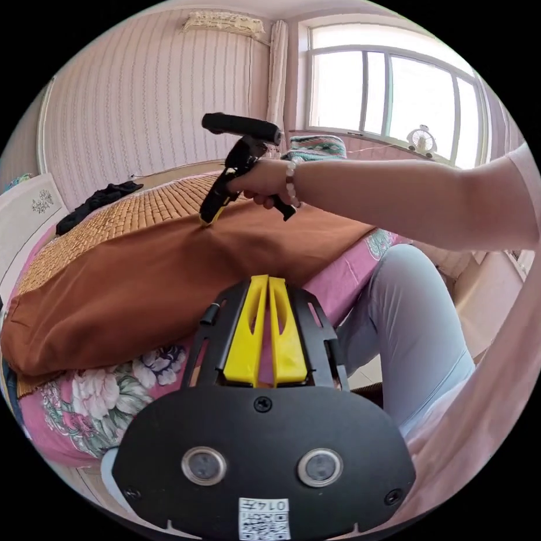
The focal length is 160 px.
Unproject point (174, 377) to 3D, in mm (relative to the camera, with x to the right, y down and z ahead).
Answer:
(-119, 131, 156)

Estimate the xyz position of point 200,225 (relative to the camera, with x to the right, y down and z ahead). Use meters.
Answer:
(-0.166, -0.107, 0.359)

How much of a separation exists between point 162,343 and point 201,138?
8.654ft

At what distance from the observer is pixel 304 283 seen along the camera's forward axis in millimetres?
261

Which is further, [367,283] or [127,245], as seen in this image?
[367,283]

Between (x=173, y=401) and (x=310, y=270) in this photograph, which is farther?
(x=310, y=270)

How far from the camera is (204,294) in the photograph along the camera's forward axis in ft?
0.680

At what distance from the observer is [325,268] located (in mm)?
300

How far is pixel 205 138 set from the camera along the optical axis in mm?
1773

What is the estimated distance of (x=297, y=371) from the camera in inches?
2.42

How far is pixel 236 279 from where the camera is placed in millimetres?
233

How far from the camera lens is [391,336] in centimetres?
33.0

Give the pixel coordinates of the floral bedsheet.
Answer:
(104, 398)

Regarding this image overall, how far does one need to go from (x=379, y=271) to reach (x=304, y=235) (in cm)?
26.2

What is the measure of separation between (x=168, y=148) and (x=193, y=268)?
94.76 inches

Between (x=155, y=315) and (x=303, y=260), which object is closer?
(x=155, y=315)

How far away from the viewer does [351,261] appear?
34.4cm

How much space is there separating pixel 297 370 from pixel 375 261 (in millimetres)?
450

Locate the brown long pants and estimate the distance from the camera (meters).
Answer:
(162, 282), 0.215 meters
